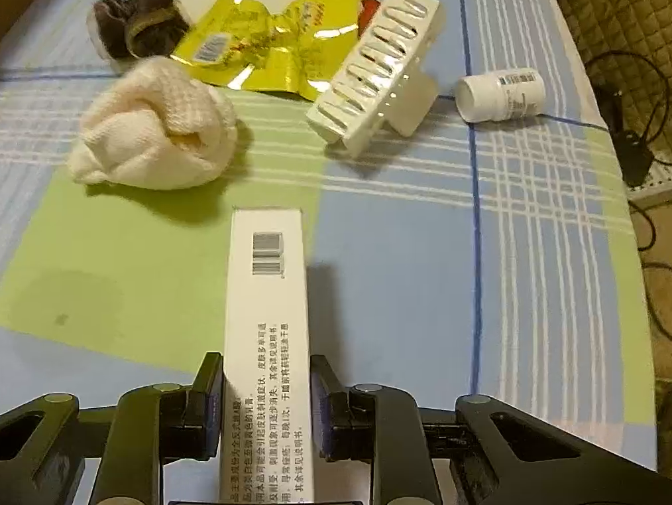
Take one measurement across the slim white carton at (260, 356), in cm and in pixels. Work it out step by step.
True span ≈ 2.3 cm
Endpoints: (224, 356), (310, 356)
Apparent span = 310 - 224 = 86 px
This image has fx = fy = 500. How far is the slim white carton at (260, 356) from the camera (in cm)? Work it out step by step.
Distance = focal length · true span / apparent span = 500 · 2.3 / 86 = 13.4 cm
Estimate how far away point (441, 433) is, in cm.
8.4
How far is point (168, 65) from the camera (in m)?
0.21
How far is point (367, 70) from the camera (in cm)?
21.8
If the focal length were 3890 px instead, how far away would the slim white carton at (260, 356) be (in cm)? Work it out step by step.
Distance = focal length · true span / apparent span = 3890 · 2.3 / 86 = 104.0 cm
